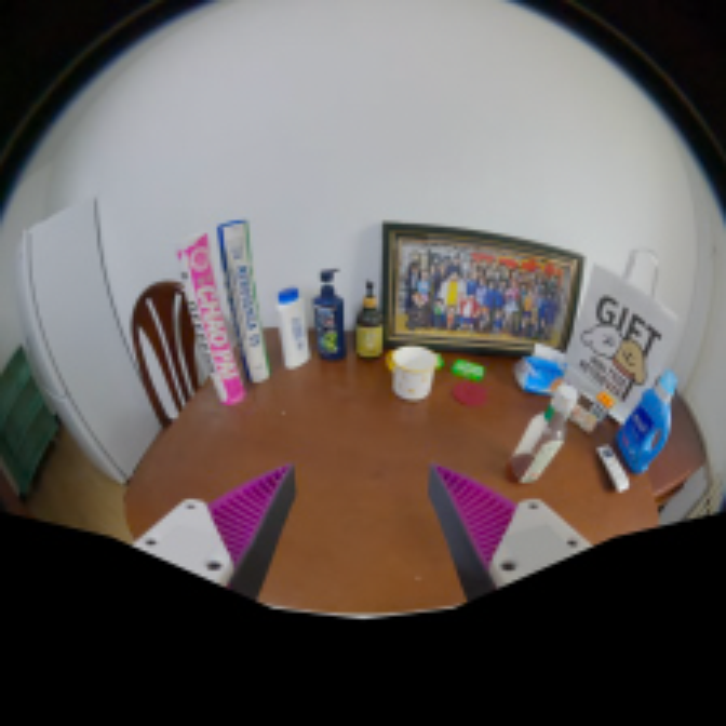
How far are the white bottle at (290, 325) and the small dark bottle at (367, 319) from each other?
A straight line from the white bottle at (290, 325) to the small dark bottle at (367, 319) would be 0.189 m long.

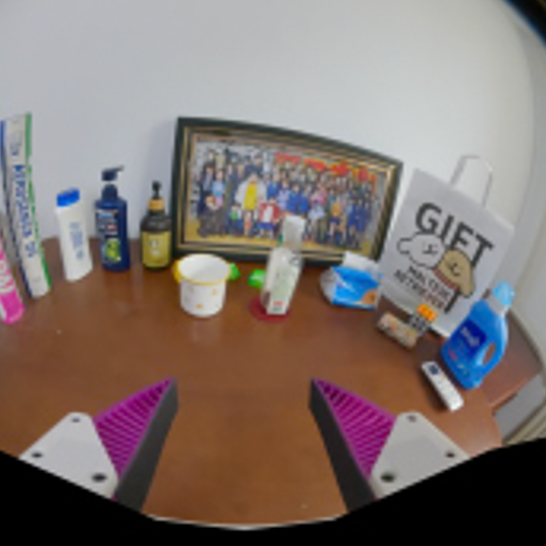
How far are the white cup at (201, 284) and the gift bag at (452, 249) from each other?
A straight line from the white cup at (201, 284) to the gift bag at (452, 249) would be 0.564 m long.

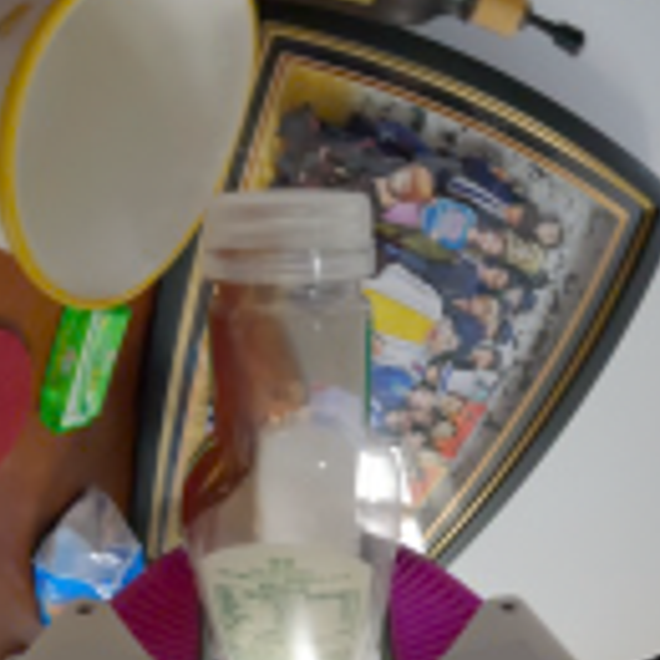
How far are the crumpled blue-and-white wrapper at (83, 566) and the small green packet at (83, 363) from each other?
A straight line from the crumpled blue-and-white wrapper at (83, 566) to the small green packet at (83, 363) would be 0.156 m long.

